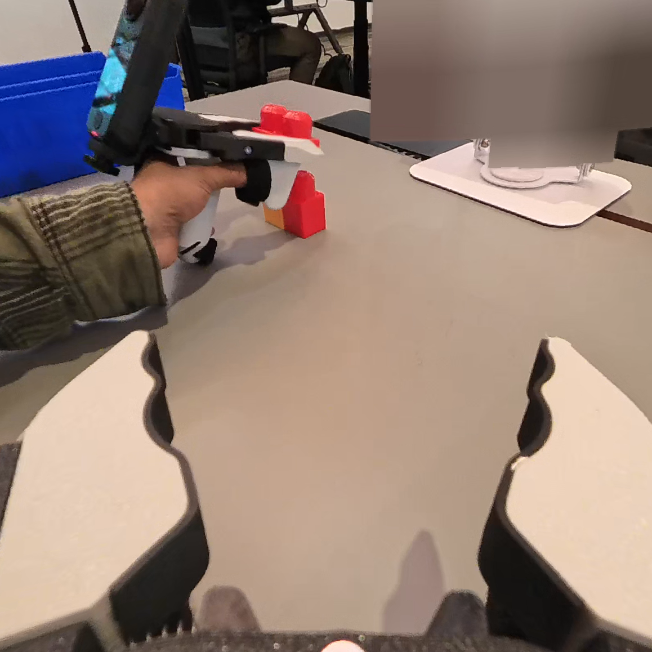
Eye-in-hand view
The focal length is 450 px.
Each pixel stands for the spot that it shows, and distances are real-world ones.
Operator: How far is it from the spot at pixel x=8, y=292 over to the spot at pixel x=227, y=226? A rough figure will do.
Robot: approx 23 centimeters
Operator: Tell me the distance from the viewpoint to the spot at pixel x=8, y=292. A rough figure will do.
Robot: Its depth is about 32 centimeters.
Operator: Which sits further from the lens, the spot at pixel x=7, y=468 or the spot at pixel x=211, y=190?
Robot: The spot at pixel x=211, y=190.
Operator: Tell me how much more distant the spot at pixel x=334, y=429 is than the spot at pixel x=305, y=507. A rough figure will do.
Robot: About 4 centimeters further away.
